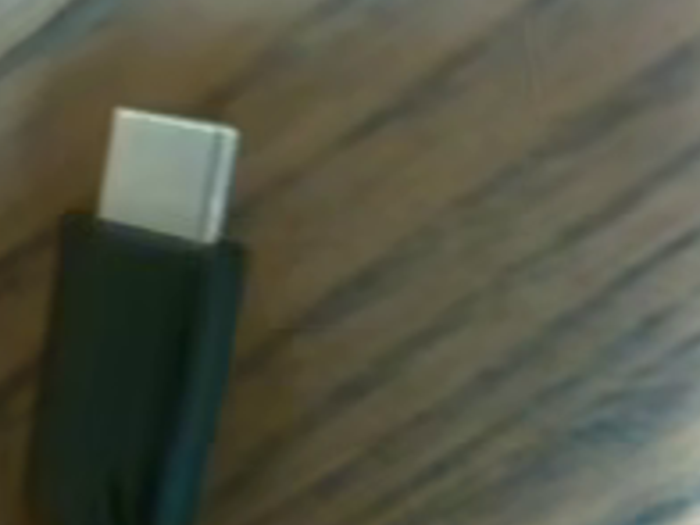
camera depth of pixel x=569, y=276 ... 0.090 m
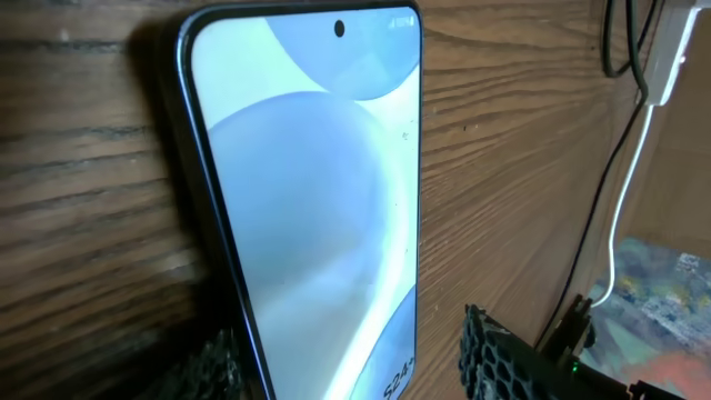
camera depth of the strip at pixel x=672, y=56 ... 0.389 m
